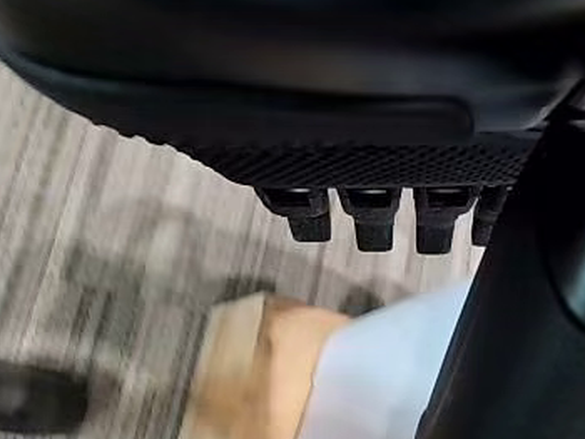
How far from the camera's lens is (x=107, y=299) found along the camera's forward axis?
624 millimetres

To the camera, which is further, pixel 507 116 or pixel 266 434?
pixel 266 434

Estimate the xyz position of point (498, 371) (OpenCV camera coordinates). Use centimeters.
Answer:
(2.6, 1.9, 6.0)

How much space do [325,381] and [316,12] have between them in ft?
1.56

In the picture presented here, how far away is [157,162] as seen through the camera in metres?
0.67

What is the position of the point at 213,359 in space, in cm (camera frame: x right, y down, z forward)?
(-8.7, 16.0, 59.6)

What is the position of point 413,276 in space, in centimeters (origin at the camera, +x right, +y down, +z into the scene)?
(19.1, 9.0, 79.0)

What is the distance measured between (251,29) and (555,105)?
0.106 ft

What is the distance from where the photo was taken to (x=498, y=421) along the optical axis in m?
0.06

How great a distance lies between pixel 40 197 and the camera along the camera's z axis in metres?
0.63

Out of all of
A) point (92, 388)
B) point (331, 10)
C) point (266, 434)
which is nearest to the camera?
point (331, 10)

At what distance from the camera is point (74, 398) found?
23.18 inches

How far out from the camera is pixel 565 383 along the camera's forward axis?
0.05m

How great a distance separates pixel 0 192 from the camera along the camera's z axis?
615mm

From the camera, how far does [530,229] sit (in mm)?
58

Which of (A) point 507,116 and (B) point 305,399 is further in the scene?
(B) point 305,399

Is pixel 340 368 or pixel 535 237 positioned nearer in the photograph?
pixel 535 237

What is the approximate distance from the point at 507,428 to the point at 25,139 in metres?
0.66

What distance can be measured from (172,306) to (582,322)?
0.62m

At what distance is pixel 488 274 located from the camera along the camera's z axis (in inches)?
2.55

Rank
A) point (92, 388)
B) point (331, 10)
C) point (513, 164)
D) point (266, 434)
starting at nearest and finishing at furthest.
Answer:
point (331, 10) → point (513, 164) → point (266, 434) → point (92, 388)

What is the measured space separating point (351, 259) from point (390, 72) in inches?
27.71
